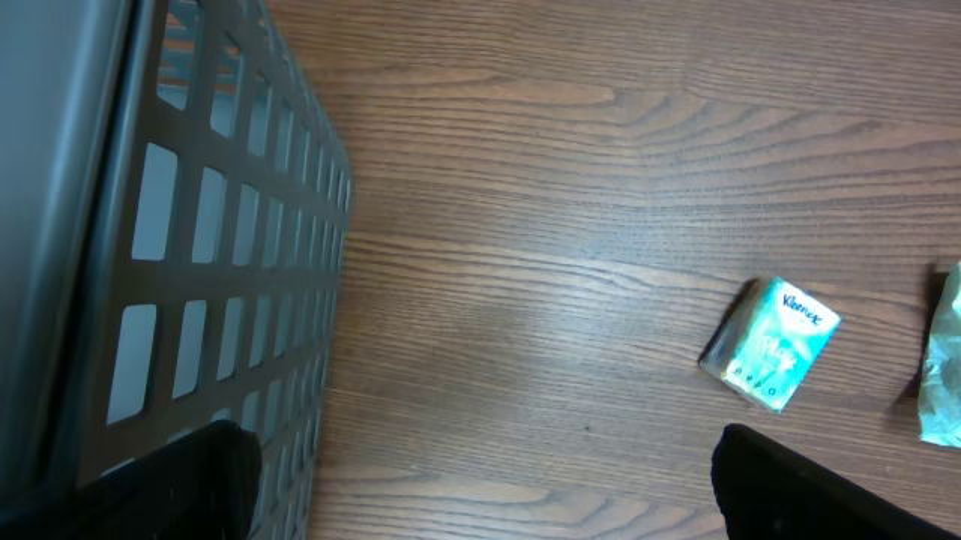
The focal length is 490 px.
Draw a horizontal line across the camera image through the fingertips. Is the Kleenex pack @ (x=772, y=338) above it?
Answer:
Yes.
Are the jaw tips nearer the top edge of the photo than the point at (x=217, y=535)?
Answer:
Yes.
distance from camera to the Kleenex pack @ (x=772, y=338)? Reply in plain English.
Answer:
The camera is 30.6 cm from the Kleenex pack @ (x=772, y=338).
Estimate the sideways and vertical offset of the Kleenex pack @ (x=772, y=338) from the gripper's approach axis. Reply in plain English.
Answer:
To line the gripper up with the Kleenex pack @ (x=772, y=338) in its own frame, it should move 18.4 cm to the right and 10.1 cm down.
